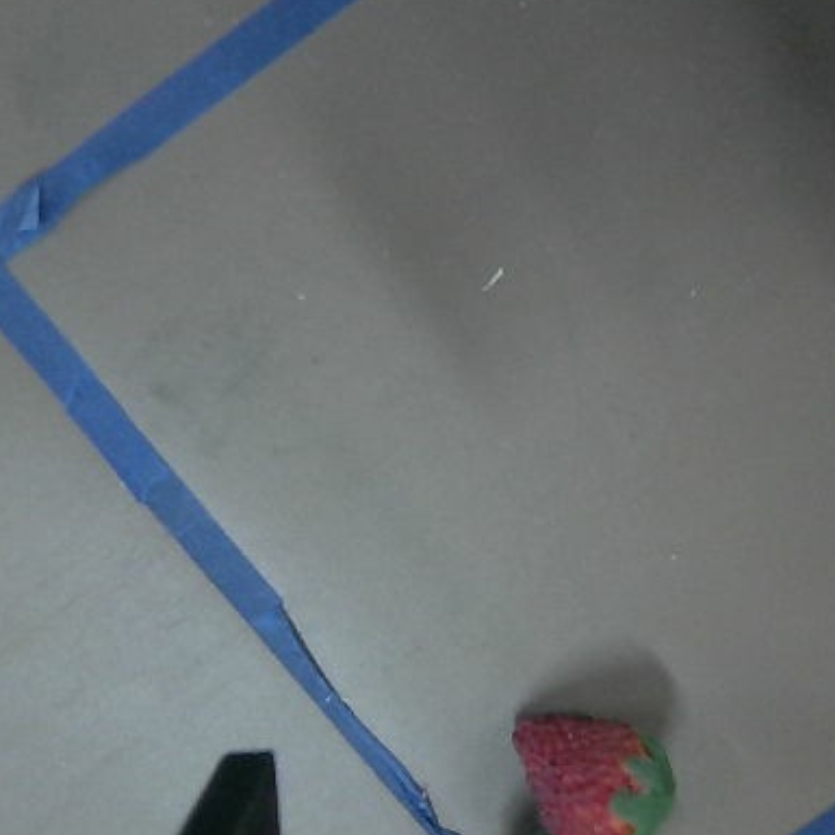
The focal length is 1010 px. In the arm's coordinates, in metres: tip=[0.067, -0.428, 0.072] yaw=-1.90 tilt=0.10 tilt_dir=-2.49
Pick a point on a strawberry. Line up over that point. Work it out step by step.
Strawberry: pixel (601, 784)
Where the gripper would land: (528, 594)
Offset right in the picture ≈ 0.014 m
Offset up in the picture ≈ -0.038 m
Picture right, in the arm's axes = (cos(yaw), sin(yaw)) = (cos(-1.90), sin(-1.90)) = (-0.323, -0.946)
Picture up, in the arm's axes = (-sin(yaw), cos(yaw)) = (0.946, -0.323)
Move = offset right × picture right + offset up × picture up = 0.014 × (-0.323, -0.946) + (-0.038) × (0.946, -0.323) = (-0.040, -0.001) m
Target = tip + move = (0.067, -0.428) + (-0.040, -0.001) = (0.027, -0.429) m
Distance to move = √((-0.040)² + (-0.001)²) = 0.040 m
Lined up before moving (within 0.02 m)? 0.040 ≥ 0.02, so no
